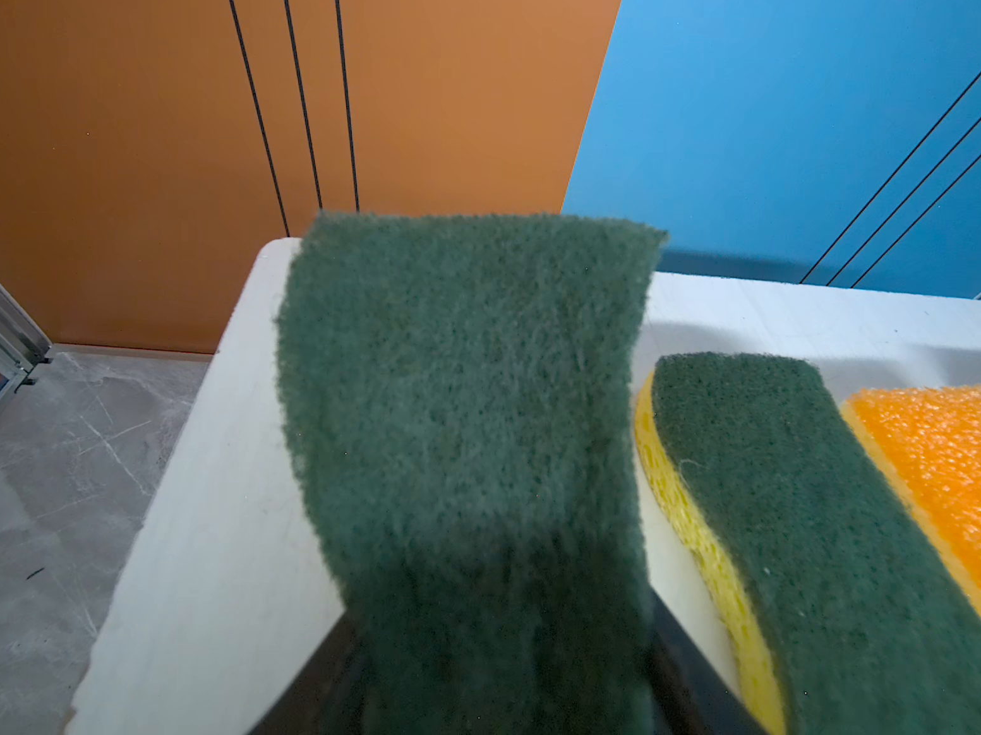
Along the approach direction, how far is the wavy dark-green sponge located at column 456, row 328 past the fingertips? 12 mm.
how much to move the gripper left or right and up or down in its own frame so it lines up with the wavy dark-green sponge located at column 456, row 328 9 mm to the left and 55 mm up.
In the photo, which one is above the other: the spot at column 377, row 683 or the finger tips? The finger tips.
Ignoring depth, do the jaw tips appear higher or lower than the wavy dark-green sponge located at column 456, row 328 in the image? Lower.
